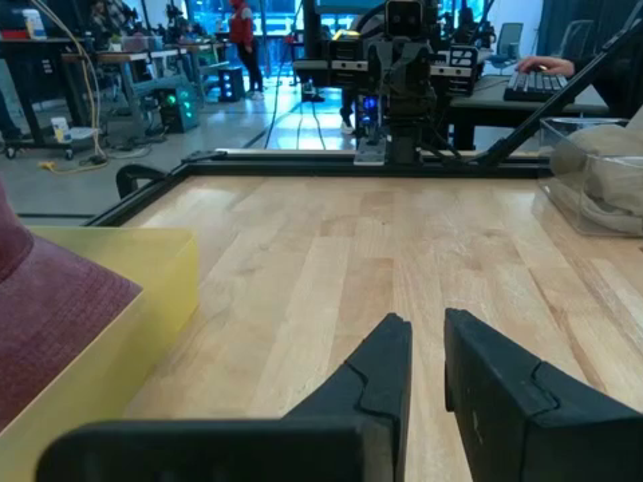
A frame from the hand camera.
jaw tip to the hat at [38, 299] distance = 26.6 centimetres
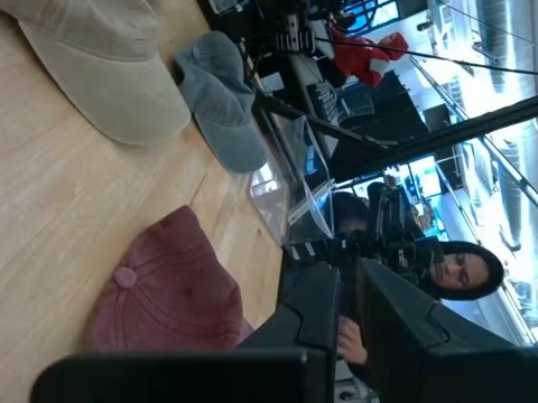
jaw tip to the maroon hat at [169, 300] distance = 25.7 centimetres
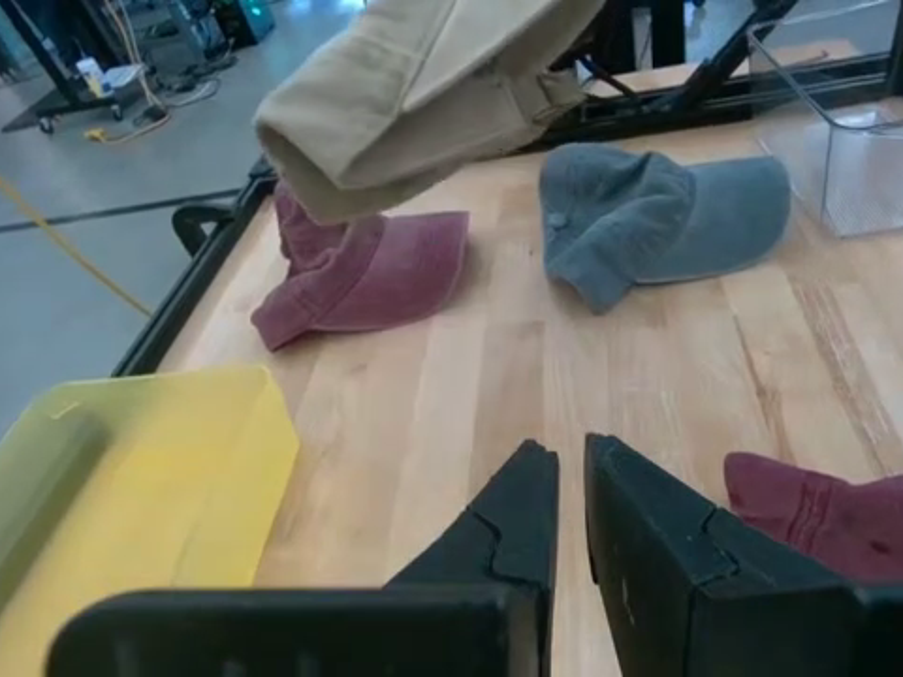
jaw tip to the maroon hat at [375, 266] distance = 42.5 centimetres
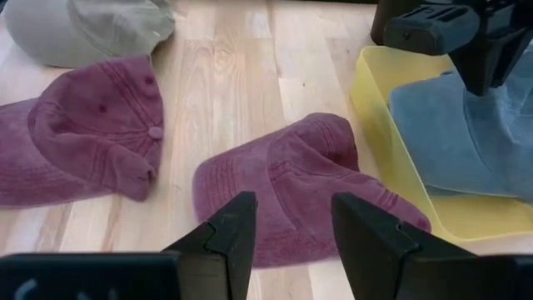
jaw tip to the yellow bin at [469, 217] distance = 30.3 centimetres
